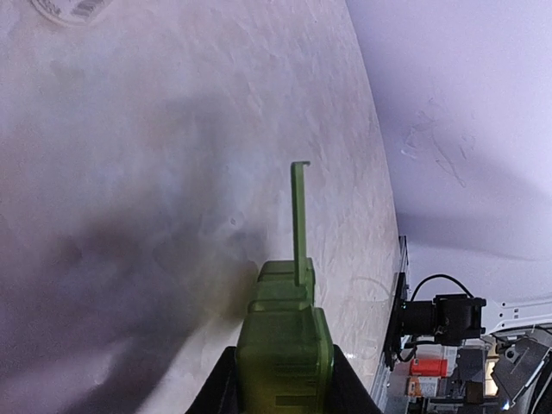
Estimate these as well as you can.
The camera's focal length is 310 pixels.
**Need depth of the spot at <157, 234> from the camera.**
9.9 centimeters.

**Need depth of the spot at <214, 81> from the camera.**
13.1 centimeters.

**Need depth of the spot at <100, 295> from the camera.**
7.7 centimeters.

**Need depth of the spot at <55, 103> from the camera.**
6.7 centimeters.

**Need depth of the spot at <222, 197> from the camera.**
13.1 centimeters.

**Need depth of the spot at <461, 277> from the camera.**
63.2 centimeters.

